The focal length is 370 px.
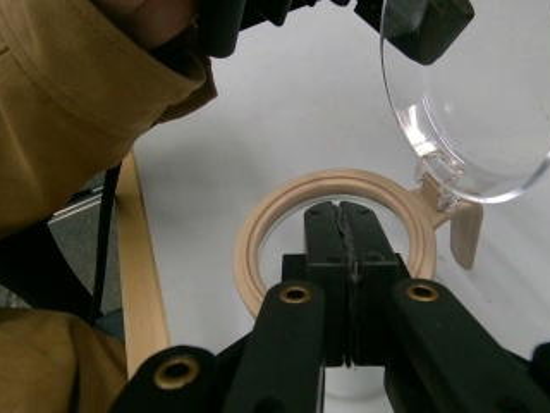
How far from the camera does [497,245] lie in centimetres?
22.1

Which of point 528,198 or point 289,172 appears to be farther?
point 289,172

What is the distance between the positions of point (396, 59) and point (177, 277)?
20.0 centimetres

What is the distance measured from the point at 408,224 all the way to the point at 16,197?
0.832ft

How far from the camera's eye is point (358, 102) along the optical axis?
13.29 inches

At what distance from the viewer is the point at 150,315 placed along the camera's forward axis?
10.14 inches

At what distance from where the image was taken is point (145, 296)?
269 millimetres

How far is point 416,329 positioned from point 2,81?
0.779ft

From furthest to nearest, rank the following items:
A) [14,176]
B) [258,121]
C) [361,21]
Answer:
1. [361,21]
2. [258,121]
3. [14,176]

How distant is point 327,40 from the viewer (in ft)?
1.362

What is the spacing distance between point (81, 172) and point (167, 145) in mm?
115

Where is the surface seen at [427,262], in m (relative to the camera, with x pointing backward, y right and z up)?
(-0.115, 0.048, -0.018)

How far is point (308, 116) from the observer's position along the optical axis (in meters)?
0.342

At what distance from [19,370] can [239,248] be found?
177 millimetres

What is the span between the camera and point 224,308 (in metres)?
0.244

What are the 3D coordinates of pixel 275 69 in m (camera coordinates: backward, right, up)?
(-0.403, 0.002, 0.147)

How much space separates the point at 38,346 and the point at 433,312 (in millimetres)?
299

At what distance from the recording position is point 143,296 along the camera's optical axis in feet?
0.884

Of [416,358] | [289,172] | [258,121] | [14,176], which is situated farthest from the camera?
[258,121]

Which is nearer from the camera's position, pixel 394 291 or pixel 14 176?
pixel 394 291

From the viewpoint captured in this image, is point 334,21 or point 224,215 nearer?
point 224,215

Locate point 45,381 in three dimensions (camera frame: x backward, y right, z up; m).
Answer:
(-0.237, -0.138, -0.106)

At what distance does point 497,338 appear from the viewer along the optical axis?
19.0cm
